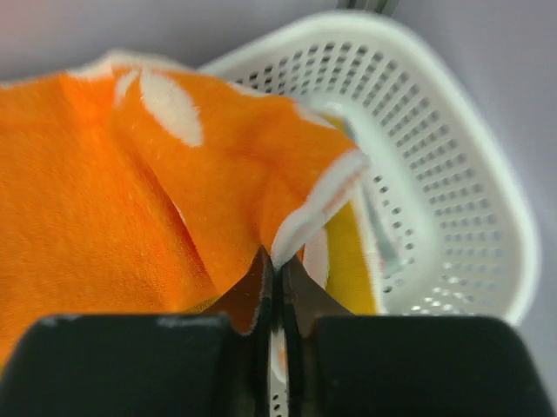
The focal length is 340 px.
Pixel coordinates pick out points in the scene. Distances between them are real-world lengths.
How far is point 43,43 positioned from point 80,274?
0.399 feet

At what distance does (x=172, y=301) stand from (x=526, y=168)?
222 millimetres

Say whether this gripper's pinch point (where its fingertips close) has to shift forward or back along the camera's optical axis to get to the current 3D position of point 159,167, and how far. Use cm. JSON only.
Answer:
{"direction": "forward", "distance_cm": 1.9}

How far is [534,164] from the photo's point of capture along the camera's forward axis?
201 mm

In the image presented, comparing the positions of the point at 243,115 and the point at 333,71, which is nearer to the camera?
the point at 243,115

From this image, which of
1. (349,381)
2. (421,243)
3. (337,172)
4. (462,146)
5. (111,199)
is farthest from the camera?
(421,243)

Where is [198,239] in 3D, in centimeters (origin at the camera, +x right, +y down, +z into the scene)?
(-4.0, 1.3, 16.3)

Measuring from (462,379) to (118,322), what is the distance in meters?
0.033

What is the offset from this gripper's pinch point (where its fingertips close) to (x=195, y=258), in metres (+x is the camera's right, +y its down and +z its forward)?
(-0.042, 0.004, 0.025)

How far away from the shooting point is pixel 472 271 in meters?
0.248

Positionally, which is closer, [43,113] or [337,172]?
[337,172]

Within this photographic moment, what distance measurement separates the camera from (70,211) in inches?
6.86

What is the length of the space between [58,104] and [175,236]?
0.093 metres

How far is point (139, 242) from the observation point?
7.04 inches

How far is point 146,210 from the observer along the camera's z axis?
17.7 centimetres

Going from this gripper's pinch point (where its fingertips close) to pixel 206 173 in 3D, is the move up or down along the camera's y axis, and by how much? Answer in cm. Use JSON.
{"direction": "up", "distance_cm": 3.8}

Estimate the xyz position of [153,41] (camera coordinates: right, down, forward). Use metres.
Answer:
(-0.080, -0.107, 0.211)

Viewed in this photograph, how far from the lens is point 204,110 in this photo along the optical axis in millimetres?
166

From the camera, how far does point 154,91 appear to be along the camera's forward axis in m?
0.167

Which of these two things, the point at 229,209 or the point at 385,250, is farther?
the point at 385,250

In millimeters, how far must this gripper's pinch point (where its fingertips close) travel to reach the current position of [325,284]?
42

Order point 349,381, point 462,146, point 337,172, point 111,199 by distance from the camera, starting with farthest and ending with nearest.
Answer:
point 462,146 > point 111,199 > point 337,172 > point 349,381

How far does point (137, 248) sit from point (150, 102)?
0.075 meters

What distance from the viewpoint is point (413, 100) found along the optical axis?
0.803 ft

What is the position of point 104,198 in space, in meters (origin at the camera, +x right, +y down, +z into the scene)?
(-0.094, -0.007, 0.178)

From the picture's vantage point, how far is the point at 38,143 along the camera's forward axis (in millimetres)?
174

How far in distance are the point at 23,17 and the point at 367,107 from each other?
232 millimetres
